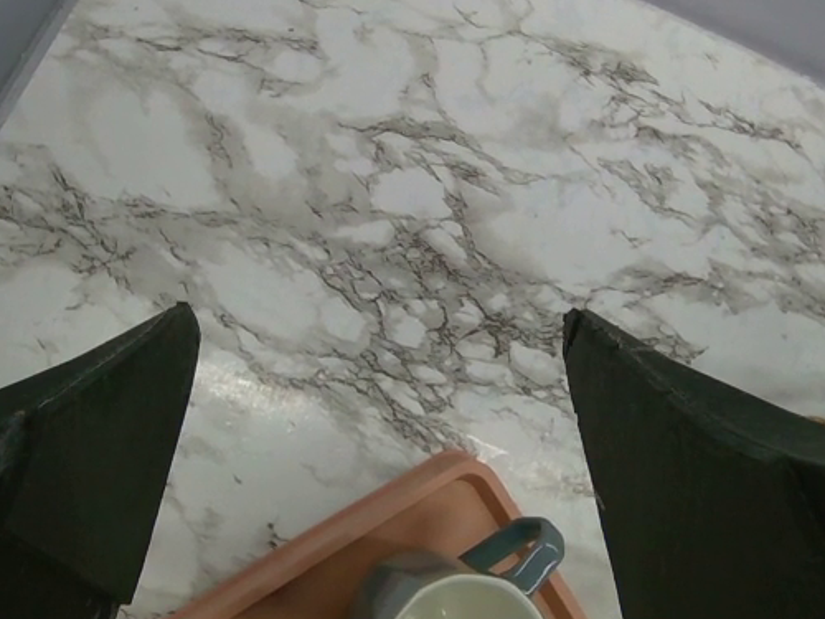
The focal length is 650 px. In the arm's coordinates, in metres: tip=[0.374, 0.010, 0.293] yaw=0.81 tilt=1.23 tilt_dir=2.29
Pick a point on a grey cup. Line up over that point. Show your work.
Grey cup: pixel (452, 603)
Where the gripper would land: (288, 415)
Error right in the image: about 0.064 m
Error up in the image: about -0.086 m
Image right, in the arm's axes = (cos(yaw), sin(yaw)) = (cos(0.81), sin(0.81)) = (0.689, 0.724)
Image up, in the arm's axes = (-sin(yaw), cos(yaw)) = (-0.724, 0.689)
Move = error right * image right + error up * image up = 0.064 * (0.689, 0.724) + (-0.086) * (-0.724, 0.689) = (0.106, -0.013) m
Target = tip + move = (0.374, 0.010) + (0.106, -0.013) = (0.480, -0.003) m
Distance to move = sqrt(0.106^2 + (-0.013)^2) = 0.107 m
Already lined up (within 0.02 m)? 0.107 >= 0.02, so no
